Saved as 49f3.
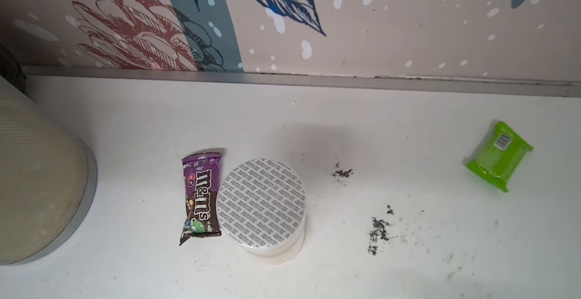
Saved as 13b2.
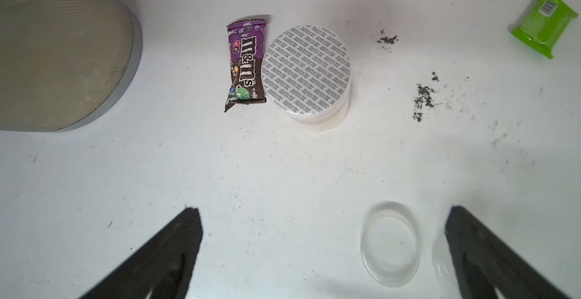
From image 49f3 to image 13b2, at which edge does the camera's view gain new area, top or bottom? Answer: bottom
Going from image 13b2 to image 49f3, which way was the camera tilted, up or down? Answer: up
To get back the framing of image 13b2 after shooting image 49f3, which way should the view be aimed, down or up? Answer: down
